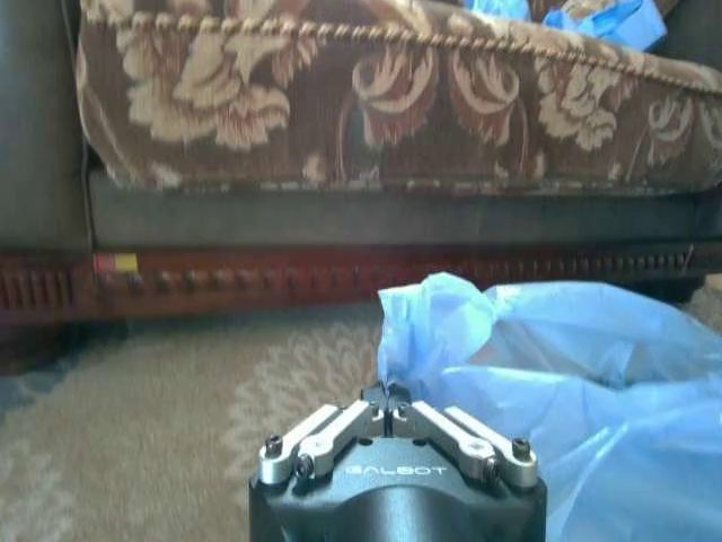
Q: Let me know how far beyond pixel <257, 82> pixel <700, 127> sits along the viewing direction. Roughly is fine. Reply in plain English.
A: Pixel <700, 127> sits 30 cm further back.
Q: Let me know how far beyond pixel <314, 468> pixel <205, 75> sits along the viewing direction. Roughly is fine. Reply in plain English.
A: Pixel <205, 75> sits 33 cm further back.
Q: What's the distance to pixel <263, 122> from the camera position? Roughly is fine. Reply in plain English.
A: 48 cm.
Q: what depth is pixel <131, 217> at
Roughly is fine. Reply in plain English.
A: About 54 cm from the camera.
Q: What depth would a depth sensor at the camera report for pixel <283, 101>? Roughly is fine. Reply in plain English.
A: Roughly 48 cm from the viewpoint.
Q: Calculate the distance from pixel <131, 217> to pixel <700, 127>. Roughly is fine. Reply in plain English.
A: Just about 108 cm.
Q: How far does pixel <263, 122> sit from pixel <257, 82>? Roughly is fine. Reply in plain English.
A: It comes to 4 cm.
